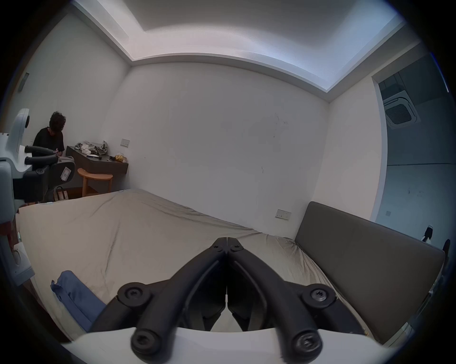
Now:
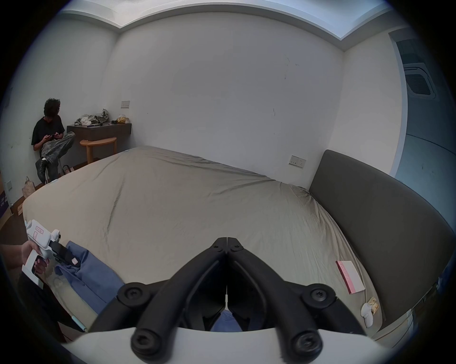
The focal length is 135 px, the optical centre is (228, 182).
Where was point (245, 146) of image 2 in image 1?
[234, 201]
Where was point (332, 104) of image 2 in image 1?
[316, 158]
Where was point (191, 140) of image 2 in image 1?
[183, 191]
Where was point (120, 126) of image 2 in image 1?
[117, 164]
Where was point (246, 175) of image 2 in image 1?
[234, 228]
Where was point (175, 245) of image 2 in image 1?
hidden
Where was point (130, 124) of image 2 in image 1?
[126, 164]
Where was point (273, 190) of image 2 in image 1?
[260, 243]
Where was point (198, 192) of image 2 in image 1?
[189, 245]
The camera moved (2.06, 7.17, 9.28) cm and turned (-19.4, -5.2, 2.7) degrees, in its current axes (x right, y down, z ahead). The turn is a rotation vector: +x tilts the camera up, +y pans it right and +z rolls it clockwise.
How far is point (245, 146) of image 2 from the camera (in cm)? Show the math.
In image 1: (234, 201)
Lens distortion: small
Without the rotation = (234, 201) rotated by (19.4, 5.2, -2.7) degrees = (246, 154)
Shift in y = 154 - 146 = 8 px, too small to triangulate
Estimated depth ~ 130.0 cm
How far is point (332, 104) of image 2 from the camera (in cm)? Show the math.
In image 1: (316, 158)
Lens distortion: too large to triangulate
Estimated depth ~ 98.2 cm
